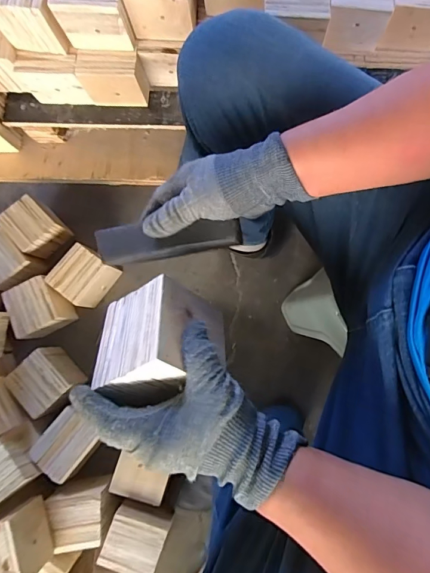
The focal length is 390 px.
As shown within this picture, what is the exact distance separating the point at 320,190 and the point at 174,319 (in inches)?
7.32

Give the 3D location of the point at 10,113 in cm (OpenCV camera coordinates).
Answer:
(-34.8, -30.9, 68.7)

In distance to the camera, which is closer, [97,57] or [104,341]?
[104,341]

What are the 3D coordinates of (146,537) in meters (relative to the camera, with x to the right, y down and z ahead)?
(-0.099, 0.389, 0.738)

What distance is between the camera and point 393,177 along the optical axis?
0.34 meters

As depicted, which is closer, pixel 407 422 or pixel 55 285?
pixel 407 422

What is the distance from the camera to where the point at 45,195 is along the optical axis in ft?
2.95

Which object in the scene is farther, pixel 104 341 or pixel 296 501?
pixel 104 341

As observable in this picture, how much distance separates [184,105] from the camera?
0.45m

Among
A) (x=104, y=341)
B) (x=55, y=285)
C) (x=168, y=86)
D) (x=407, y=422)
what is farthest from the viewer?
(x=55, y=285)

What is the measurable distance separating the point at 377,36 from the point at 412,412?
52.5 centimetres

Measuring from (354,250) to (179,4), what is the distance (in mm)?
423

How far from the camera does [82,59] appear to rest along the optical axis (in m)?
0.58

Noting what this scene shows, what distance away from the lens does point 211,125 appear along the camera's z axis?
0.43 metres

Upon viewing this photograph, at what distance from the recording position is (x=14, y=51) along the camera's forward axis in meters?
0.59

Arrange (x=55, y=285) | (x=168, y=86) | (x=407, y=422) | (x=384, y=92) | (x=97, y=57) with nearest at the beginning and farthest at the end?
(x=384, y=92) < (x=407, y=422) < (x=97, y=57) < (x=168, y=86) < (x=55, y=285)

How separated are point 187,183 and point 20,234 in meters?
0.55

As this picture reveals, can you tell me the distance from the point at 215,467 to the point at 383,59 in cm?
60.4

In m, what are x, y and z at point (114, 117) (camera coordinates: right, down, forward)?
(-0.173, -0.303, 0.671)

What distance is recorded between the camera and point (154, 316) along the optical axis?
1.202 ft

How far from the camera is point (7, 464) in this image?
27.49 inches

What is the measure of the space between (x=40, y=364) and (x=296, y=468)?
570 mm

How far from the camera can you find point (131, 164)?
725 mm
